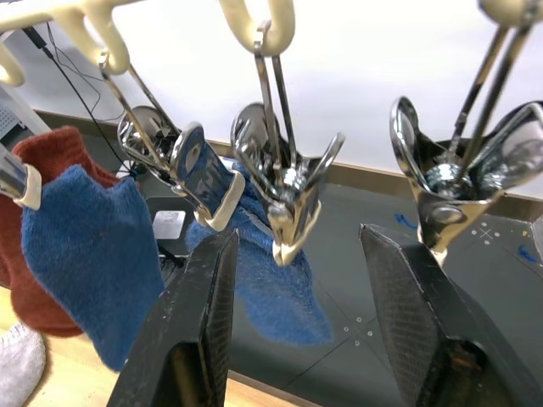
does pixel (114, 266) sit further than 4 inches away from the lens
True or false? True
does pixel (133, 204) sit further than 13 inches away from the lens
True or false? False
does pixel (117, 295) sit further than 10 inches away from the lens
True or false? False
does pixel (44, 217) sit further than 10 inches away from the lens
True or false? False
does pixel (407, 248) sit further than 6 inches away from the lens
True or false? False
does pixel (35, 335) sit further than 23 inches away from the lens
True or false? False
